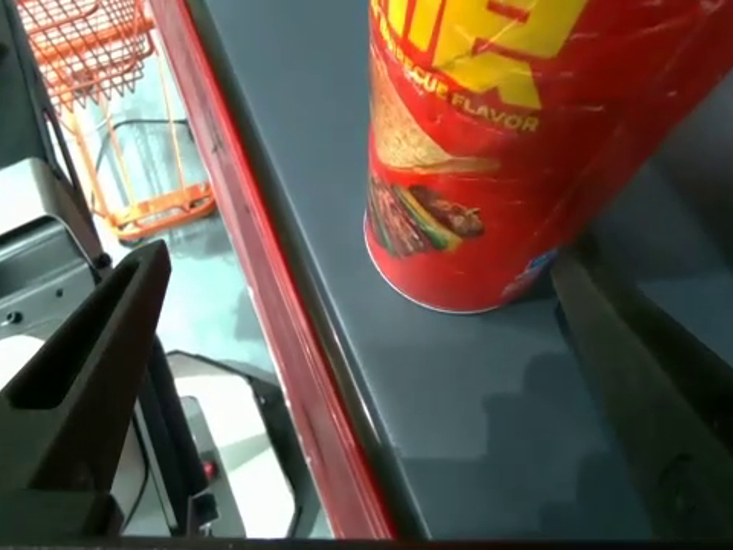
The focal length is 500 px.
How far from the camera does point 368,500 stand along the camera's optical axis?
6.37 inches

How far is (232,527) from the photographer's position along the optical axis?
0.825 meters

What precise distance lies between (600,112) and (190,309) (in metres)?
1.288

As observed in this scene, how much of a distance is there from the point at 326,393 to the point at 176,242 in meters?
1.256

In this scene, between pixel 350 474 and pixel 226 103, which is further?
pixel 226 103

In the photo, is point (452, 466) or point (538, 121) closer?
point (538, 121)

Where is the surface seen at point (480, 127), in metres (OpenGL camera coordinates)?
(0.019, 0.026, -0.088)

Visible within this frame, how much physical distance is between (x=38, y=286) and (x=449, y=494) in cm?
30.3

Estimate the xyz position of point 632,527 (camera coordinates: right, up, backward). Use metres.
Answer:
(0.084, -0.080, -0.165)

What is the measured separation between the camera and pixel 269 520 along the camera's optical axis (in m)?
0.841

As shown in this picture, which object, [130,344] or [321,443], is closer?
[130,344]

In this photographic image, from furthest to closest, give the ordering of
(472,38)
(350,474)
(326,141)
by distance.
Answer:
(326,141), (350,474), (472,38)

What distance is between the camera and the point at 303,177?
205 mm

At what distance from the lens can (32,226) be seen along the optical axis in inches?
12.23

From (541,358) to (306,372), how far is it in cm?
8.5

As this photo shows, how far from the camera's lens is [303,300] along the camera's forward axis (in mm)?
187

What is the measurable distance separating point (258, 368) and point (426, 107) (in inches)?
44.72

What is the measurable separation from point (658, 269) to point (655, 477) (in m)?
0.127

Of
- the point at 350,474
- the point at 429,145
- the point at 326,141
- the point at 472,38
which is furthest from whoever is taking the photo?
the point at 326,141

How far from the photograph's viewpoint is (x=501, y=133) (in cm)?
8.7

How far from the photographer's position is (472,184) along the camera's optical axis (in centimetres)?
10.3

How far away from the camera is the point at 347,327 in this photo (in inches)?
7.30

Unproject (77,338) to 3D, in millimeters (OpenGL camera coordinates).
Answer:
(-52, -11, -84)
